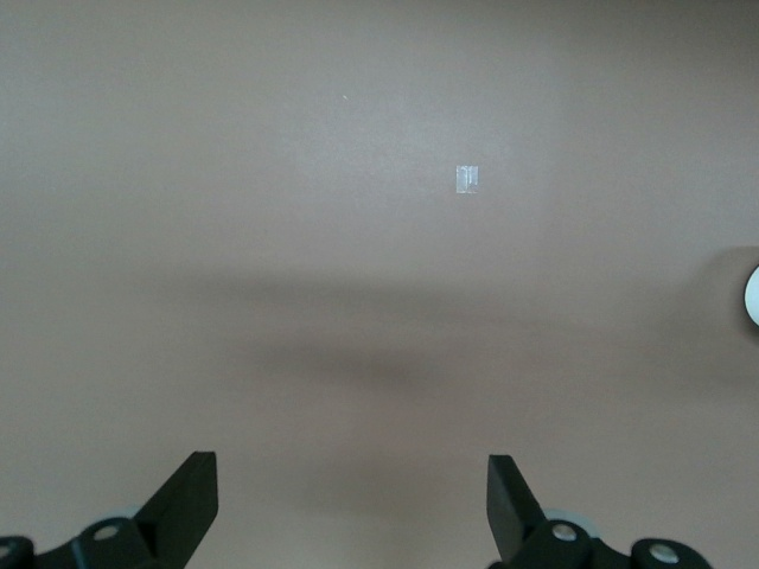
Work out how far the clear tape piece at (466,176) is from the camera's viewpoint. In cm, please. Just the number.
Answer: 51.6
